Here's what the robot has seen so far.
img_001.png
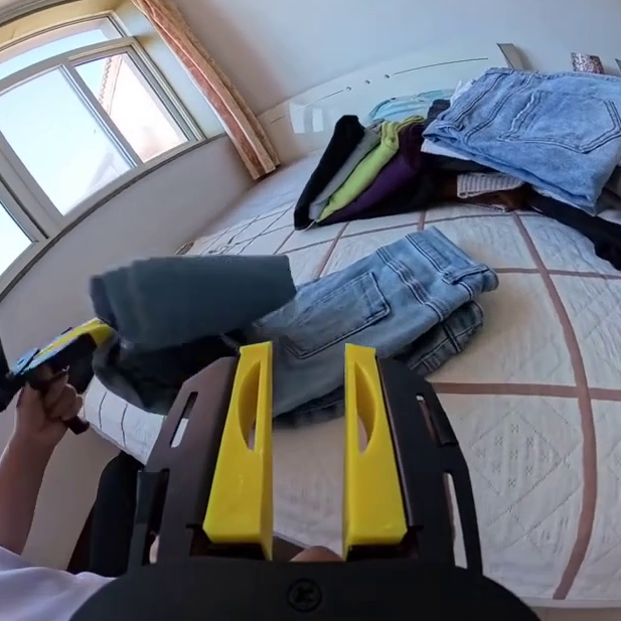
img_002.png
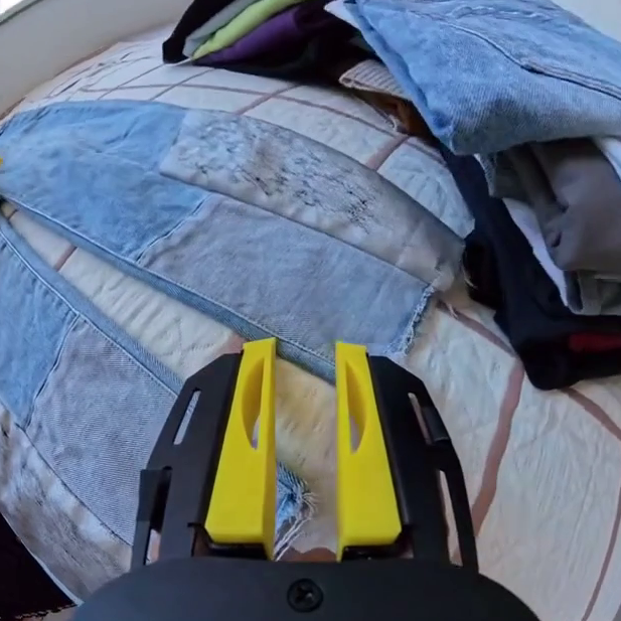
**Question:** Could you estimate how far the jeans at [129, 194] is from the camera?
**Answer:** About 21.2 cm

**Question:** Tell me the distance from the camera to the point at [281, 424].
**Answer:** About 14.0 cm

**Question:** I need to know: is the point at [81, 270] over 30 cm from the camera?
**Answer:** No

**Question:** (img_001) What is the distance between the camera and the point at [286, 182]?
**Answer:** About 149.2 cm

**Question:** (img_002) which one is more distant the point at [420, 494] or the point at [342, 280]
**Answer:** The point at [342, 280]

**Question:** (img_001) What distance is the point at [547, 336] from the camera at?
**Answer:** About 23.0 cm

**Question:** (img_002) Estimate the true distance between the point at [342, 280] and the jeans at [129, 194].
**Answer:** About 19.7 cm

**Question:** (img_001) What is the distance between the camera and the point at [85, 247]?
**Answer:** About 105.6 cm

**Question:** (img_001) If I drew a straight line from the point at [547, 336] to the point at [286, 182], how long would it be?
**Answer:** About 149.4 cm

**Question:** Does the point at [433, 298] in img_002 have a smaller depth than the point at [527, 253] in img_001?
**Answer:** Yes

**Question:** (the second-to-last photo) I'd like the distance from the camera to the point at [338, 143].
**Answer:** About 54.4 cm

